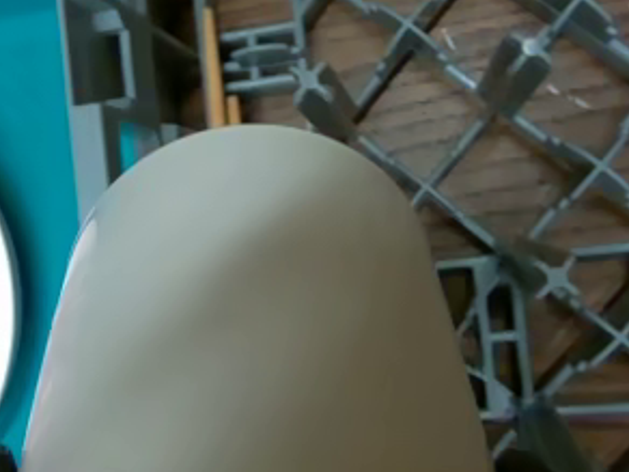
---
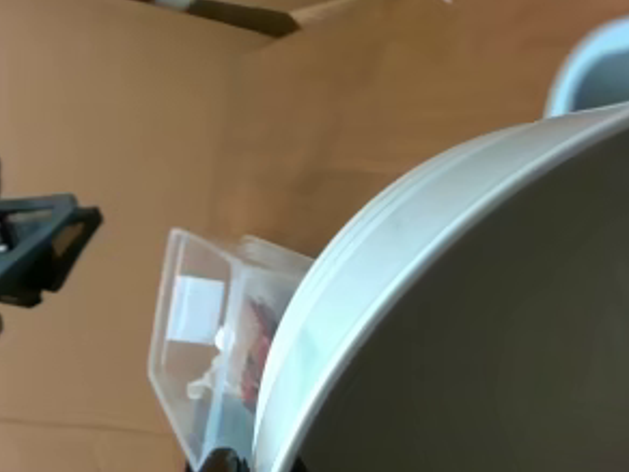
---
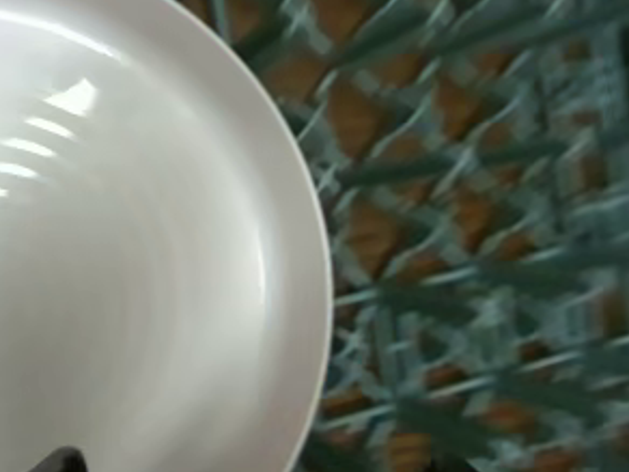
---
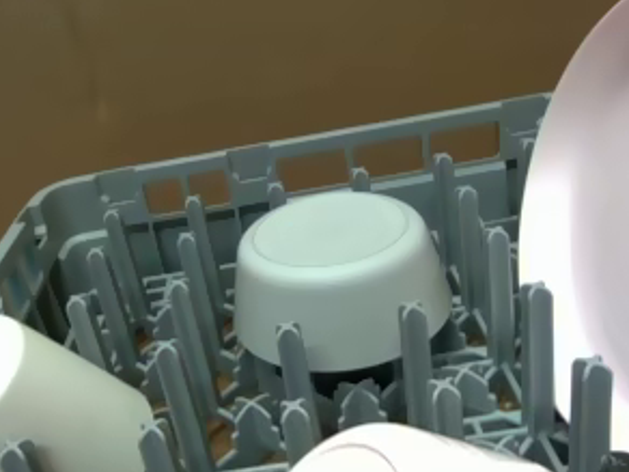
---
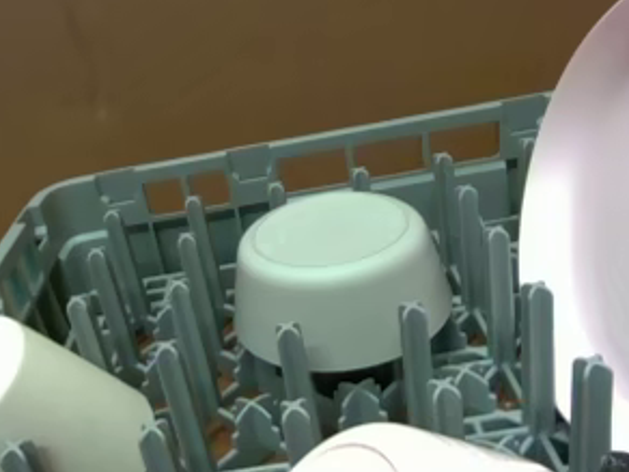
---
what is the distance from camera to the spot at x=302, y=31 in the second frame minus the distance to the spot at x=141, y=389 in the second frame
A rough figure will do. -0.31 m.
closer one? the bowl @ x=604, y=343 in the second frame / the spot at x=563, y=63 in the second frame The bowl @ x=604, y=343 in the second frame.
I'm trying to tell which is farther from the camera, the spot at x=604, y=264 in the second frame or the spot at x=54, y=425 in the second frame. The spot at x=54, y=425 in the second frame.
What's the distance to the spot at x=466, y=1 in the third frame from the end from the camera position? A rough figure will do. 0.34 m.
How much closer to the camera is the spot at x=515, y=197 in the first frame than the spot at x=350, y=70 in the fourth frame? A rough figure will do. 0.33 m.
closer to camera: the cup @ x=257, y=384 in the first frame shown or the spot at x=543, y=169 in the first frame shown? The cup @ x=257, y=384 in the first frame shown.
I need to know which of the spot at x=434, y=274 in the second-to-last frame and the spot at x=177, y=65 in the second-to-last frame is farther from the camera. The spot at x=177, y=65 in the second-to-last frame.
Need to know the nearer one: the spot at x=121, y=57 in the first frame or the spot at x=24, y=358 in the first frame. The spot at x=121, y=57 in the first frame.
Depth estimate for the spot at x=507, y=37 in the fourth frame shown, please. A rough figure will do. 0.58 m.
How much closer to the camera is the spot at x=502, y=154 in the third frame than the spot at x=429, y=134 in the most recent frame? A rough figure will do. 0.14 m.
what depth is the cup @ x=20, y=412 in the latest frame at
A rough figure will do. 0.26 m.
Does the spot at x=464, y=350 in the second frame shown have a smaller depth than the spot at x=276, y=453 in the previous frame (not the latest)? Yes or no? Yes.
